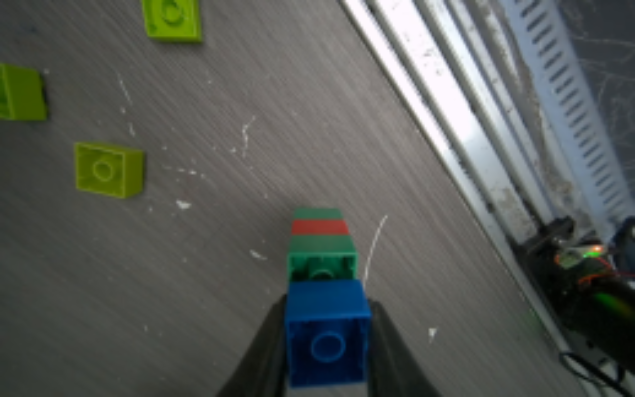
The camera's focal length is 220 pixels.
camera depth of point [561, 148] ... 198 millimeters
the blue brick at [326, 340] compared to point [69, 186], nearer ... the blue brick at [326, 340]
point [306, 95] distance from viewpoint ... 176 millimeters
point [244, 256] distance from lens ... 204 millimeters
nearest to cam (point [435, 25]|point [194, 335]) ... point [435, 25]
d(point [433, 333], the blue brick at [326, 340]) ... 217 millimeters
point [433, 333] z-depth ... 243 millimeters
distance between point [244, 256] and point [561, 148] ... 300 millimeters
